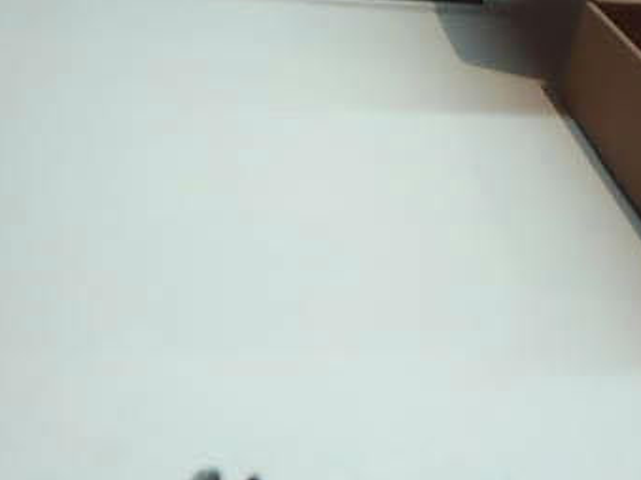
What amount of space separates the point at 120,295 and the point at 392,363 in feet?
0.341

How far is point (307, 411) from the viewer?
0.954ft

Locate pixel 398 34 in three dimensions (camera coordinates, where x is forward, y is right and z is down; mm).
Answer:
(543, 50, -132)

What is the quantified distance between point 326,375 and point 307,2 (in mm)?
337

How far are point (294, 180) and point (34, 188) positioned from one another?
0.376 ft

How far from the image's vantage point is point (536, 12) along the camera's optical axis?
0.600 metres

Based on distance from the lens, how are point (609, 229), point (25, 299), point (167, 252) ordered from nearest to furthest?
point (25, 299)
point (167, 252)
point (609, 229)

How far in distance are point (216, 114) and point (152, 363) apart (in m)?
0.175

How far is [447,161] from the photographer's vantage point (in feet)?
1.403

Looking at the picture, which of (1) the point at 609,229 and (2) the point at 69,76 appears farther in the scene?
(2) the point at 69,76

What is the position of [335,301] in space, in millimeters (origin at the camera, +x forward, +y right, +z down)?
(335, 6, 24)

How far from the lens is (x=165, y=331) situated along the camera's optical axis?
312 mm

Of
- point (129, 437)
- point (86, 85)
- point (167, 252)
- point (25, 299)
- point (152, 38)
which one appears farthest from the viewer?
point (152, 38)

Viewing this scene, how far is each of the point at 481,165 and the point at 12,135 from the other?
228 mm

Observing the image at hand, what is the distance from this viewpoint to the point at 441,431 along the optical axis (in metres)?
0.290

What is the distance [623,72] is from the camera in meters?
0.419

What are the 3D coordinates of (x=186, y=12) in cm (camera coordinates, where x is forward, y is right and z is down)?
(53.6, -8.6, -14.5)

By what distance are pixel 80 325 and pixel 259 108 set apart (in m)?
0.180

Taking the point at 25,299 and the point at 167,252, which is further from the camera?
the point at 167,252

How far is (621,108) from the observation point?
1.384ft

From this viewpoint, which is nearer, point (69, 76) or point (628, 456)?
point (628, 456)

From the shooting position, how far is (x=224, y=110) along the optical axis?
1.451ft

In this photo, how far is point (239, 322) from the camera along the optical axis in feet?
1.050
